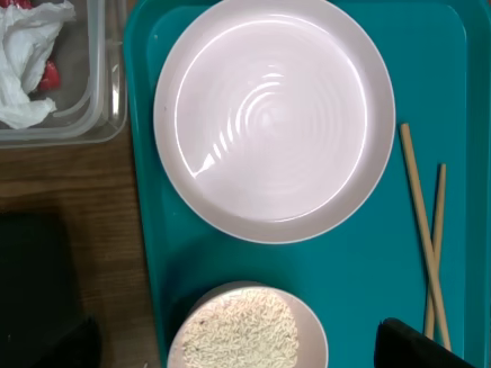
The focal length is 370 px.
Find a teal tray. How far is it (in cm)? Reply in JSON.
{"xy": [353, 270], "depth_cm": 32.5}
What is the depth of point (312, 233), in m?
0.29
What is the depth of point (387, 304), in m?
0.34
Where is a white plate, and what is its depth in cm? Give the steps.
Pixel: (275, 101)
Opposite edges: (154, 121), (394, 121)
Size in pixels = 394 - 154 = 240 px
True size: about 18.7 cm
Distance = focal length * true size / size in pixels = 370 * 18.7 / 240 = 28.8 cm
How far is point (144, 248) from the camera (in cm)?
28.8
